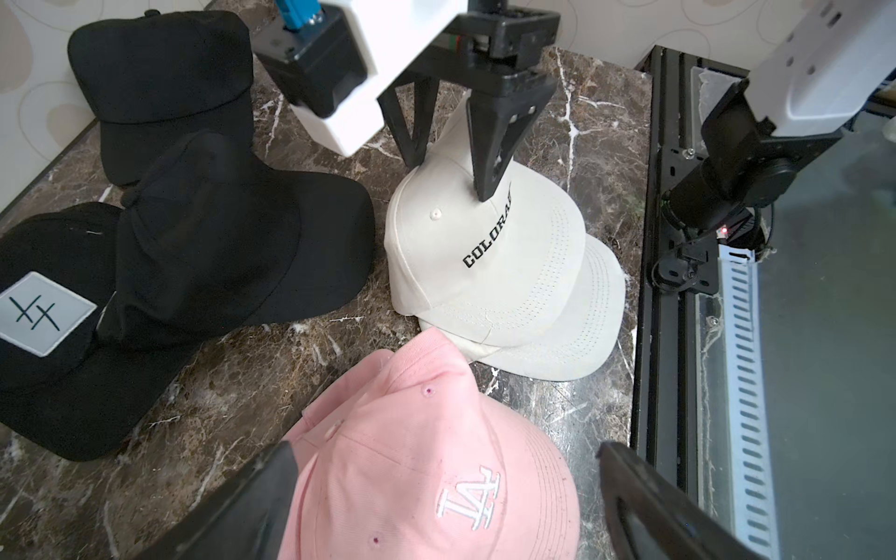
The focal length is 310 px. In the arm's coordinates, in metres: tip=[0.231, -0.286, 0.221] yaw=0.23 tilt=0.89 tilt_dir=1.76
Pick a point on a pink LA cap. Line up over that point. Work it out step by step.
Pink LA cap: at (430, 475)
Going straight down, the gripper lands at: (437, 442)
Error right in the picture ≈ -0.004 m
Error up in the picture ≈ -0.016 m
Picture right, in the arm's axes = (cos(yaw), sin(yaw)) = (cos(0.23), sin(0.23)) = (0.974, 0.228)
Picture up, in the arm's axes = (-sin(yaw), cos(yaw)) = (-0.228, 0.974)
Move = error right * picture right + error up * picture up = -0.004 * (0.974, 0.228) + (-0.016) * (-0.228, 0.974) = (0.000, -0.016) m
Target = tip + move = (0.231, -0.286) + (0.000, -0.016) = (0.231, -0.302) m
Length of the move = sqrt(0.000^2 + (-0.016)^2) = 0.016 m
Lined up already (within 0.02 m)? 0.016 < 0.02, so yes
